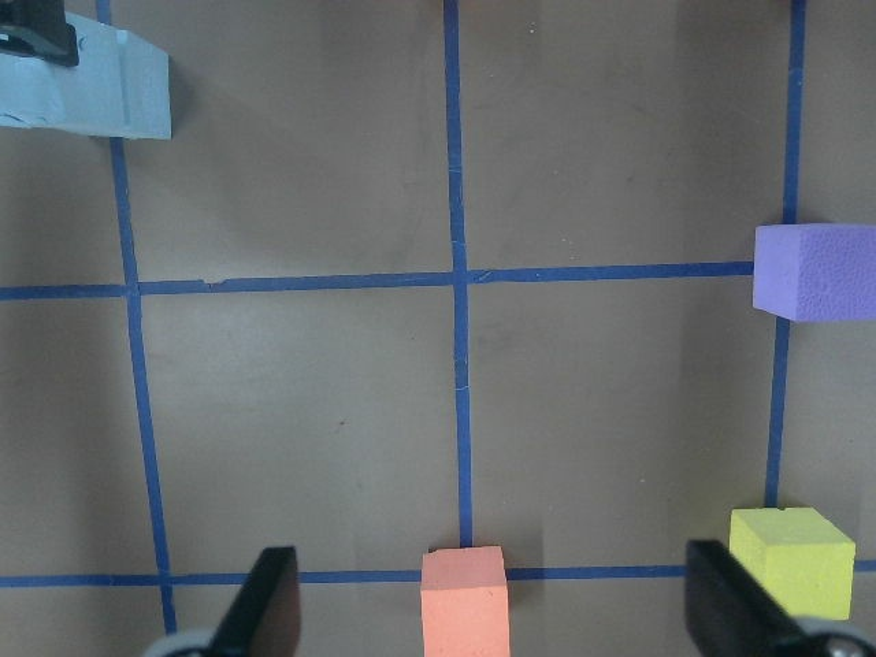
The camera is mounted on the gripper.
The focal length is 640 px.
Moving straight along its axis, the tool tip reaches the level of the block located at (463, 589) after 269 mm.
